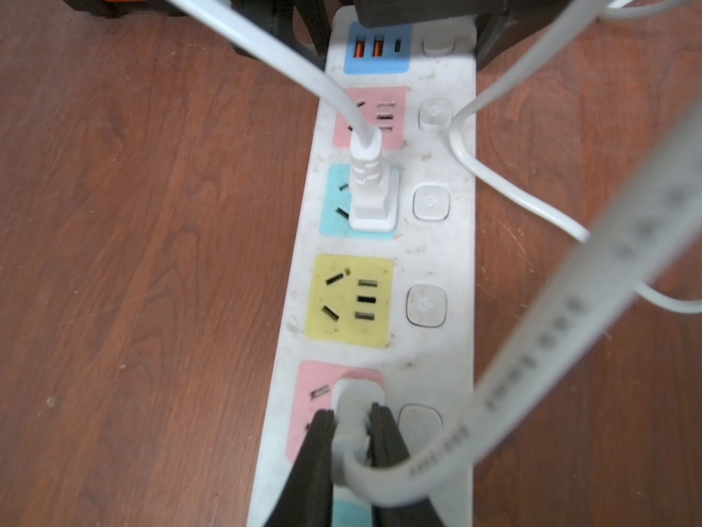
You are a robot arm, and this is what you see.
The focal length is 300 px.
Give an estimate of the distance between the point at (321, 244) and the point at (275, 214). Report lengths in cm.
5.1cm
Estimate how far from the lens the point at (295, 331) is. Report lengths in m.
0.125m
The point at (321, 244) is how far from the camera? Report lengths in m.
0.134m
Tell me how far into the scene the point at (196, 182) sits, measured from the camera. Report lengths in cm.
18.8cm
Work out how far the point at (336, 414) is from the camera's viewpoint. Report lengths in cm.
9.4cm
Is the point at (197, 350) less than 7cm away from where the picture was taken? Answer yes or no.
no
